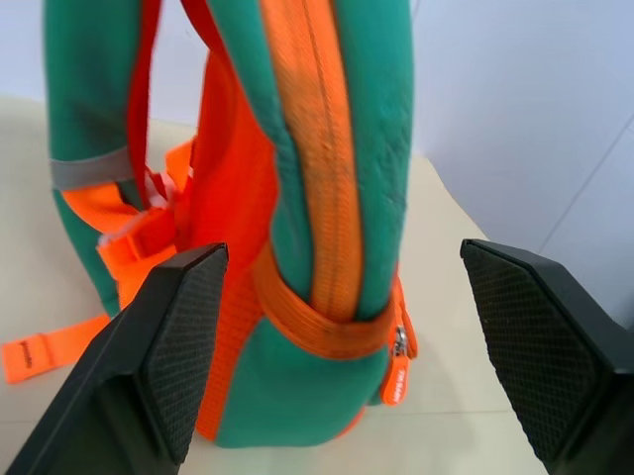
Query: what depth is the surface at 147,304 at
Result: About 6.7 centimetres.
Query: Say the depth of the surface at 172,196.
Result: The depth is 23.2 centimetres.
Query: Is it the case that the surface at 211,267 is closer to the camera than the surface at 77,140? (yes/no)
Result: Yes.
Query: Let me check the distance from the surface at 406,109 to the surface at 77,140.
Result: Roughly 14.5 centimetres.
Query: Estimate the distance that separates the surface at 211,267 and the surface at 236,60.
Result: I'd say 4.4 centimetres.
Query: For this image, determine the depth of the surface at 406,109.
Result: Estimated at 8.5 centimetres.
